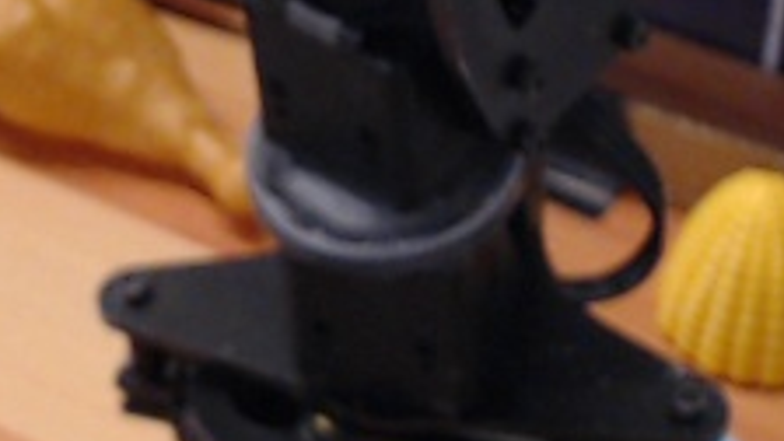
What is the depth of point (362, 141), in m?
0.286
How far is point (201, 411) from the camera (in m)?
0.350
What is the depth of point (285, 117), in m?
0.295
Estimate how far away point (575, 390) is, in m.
0.329
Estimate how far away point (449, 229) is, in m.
0.293
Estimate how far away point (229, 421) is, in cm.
34.9
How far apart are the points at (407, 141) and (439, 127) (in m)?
0.006
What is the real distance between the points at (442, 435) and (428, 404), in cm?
2.3
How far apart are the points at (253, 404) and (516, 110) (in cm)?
9.3
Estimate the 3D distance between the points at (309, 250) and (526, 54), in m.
0.042
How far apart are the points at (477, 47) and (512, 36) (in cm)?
0.8
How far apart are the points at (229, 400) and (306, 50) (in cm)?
8.9
